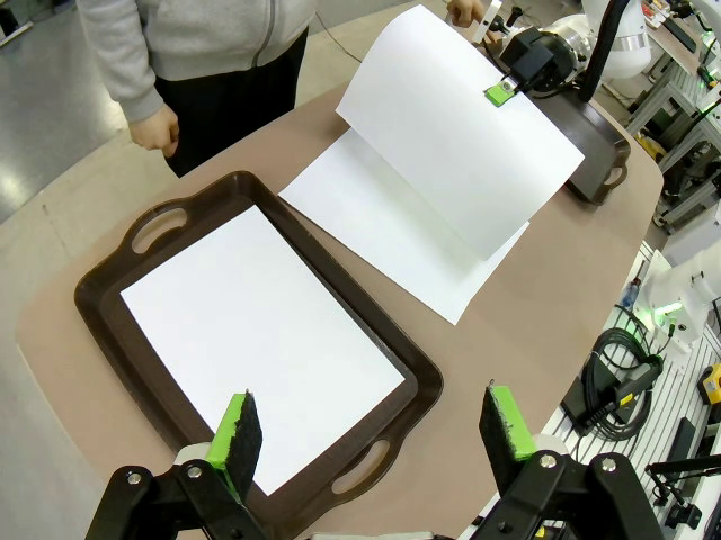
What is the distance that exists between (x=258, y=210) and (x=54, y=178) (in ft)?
5.011

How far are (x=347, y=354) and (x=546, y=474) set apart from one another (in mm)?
396

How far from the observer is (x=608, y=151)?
29.08 inches

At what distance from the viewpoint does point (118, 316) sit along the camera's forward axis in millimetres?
433

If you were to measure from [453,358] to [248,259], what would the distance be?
0.945ft

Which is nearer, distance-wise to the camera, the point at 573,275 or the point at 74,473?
the point at 573,275

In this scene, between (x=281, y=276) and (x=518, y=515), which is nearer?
(x=518, y=515)

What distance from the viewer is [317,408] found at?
1.453 feet

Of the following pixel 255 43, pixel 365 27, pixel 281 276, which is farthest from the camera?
pixel 365 27

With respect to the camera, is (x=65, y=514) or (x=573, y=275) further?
(x=65, y=514)

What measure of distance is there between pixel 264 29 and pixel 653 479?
41.83 inches

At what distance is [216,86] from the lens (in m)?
0.655

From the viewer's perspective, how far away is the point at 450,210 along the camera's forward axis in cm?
51.2

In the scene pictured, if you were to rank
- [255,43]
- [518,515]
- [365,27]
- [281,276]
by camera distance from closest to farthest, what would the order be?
[518,515], [281,276], [255,43], [365,27]

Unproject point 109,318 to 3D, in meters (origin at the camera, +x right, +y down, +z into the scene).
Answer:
(-0.304, 0.054, 0.429)

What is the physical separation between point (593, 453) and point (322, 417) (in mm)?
545

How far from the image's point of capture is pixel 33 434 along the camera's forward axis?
1.011 meters

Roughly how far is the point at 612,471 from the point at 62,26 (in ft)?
10.262

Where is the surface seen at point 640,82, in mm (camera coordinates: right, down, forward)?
(2334, -1601, 2532)

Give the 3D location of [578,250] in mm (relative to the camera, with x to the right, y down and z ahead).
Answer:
(369, -42, 618)

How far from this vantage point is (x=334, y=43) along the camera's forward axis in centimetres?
199.2

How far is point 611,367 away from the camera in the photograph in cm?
70.3

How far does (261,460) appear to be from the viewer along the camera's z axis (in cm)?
40.8
